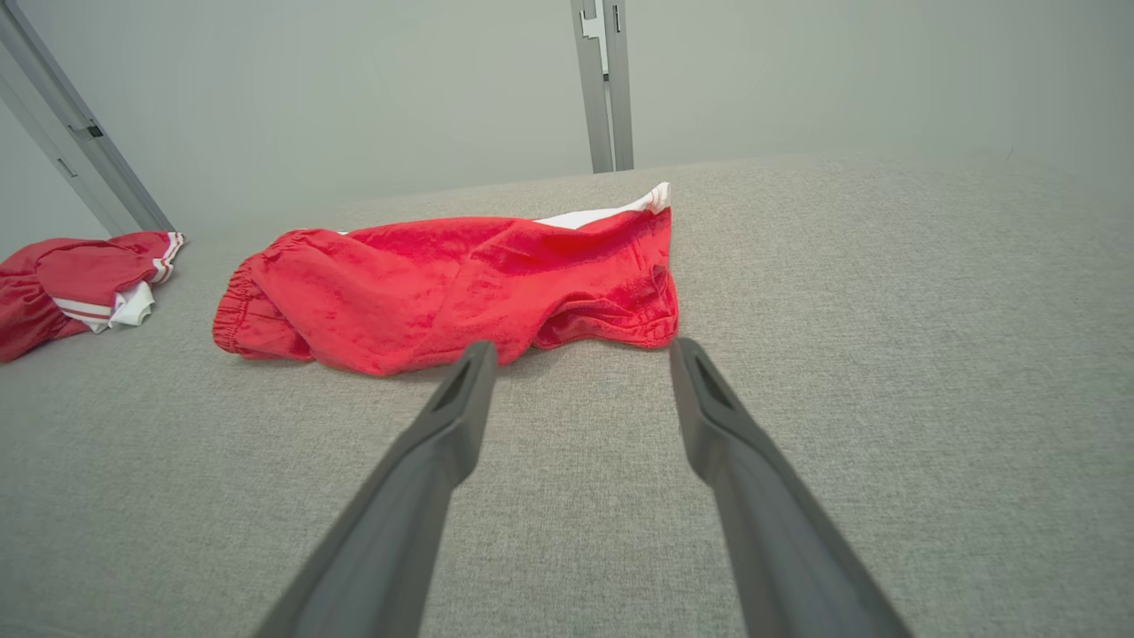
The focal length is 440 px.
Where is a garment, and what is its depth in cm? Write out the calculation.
Location: (451, 283)
Opposite edges: (216, 316), (669, 264)
Size in the image = √((669 - 216)² + (316 - 264)²) = 456 px
Actual size ≈ 30.4 cm
Distance from the camera = focal length · actual size / size in the image = 440 · 30.4 / 456 = 29.3 cm
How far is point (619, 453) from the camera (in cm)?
21.1
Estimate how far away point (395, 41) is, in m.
0.701
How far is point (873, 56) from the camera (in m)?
0.644
